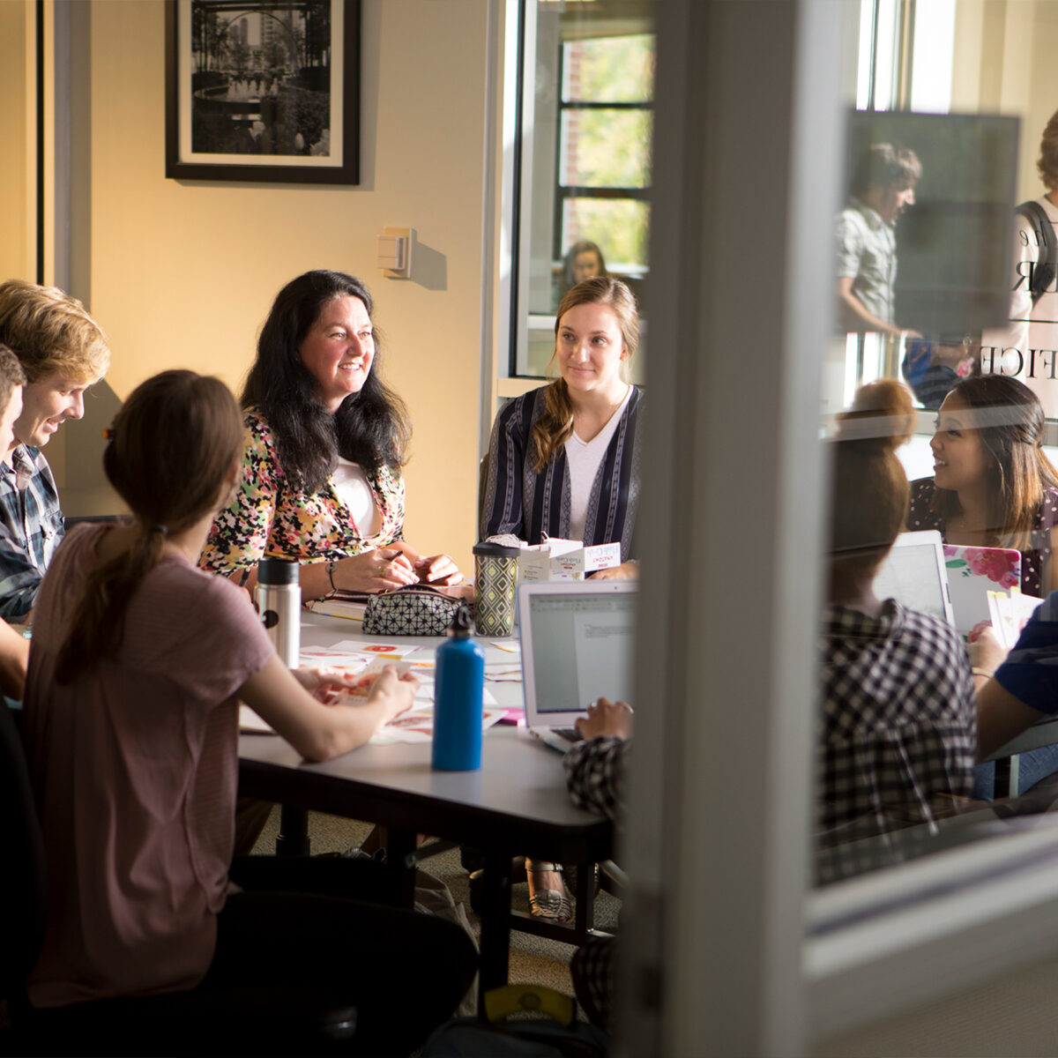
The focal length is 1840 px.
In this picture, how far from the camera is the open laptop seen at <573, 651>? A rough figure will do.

2.87m.

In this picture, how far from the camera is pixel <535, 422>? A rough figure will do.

4.20m.

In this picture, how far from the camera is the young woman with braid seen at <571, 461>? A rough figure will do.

4.12m.

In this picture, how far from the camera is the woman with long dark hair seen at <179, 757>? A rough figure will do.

2.49m.

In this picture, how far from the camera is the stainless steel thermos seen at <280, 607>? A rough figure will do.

3.02m.

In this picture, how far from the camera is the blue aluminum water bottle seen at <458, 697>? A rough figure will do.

2.62m.

